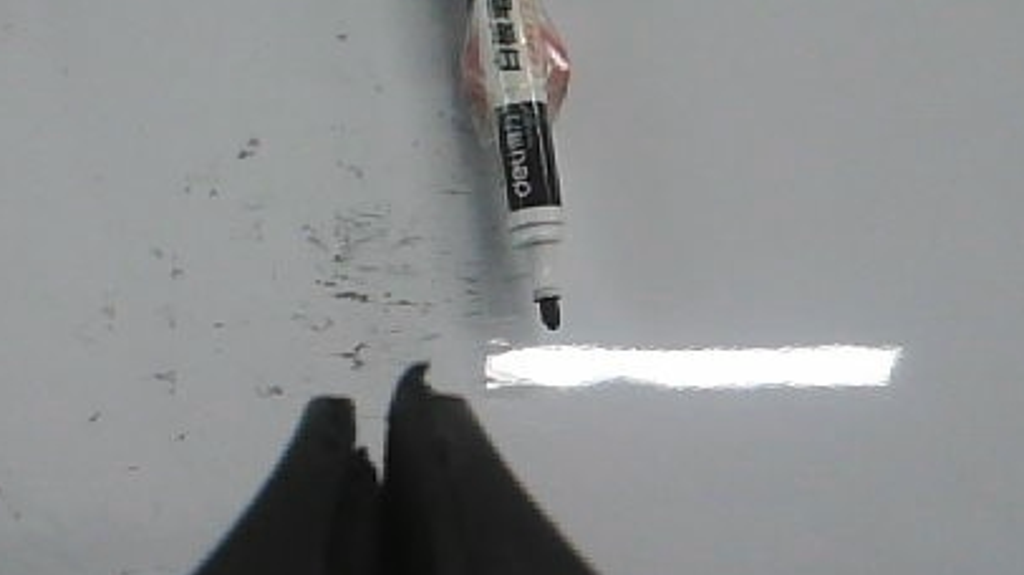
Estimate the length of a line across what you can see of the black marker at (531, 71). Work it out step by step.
Real size: about 3.0 cm
Endpoints: (465, 87), (568, 63)
Size in the image = sqrt((568 - 465)^2 + (87 - 63)^2) = 106 px
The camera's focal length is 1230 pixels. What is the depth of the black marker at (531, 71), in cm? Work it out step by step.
Distance = focal length * real size / size in the image = 1230 * 3.0 / 106 = 34.8 cm
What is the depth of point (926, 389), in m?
0.332
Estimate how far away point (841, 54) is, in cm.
34.8
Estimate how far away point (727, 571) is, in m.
0.323
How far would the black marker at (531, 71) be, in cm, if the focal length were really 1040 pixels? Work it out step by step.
Distance = focal length * real size / size in the image = 1040 * 3.0 / 106 = 29.4 cm
